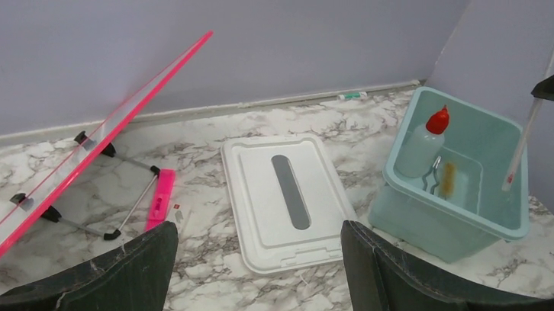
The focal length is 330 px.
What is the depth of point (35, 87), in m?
0.571
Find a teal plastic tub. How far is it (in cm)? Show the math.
Pixel: (455, 226)
Opposite edges: (390, 155), (528, 211)
Size in pixels = sqrt((528 - 390)^2 + (211 - 155)^2) = 149 px
Physical size ≈ 21.4 cm
Depth = focal length * physical size / size in pixels = 330 * 21.4 / 149 = 47.4 cm
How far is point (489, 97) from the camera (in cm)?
80.3
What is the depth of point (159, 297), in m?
0.125
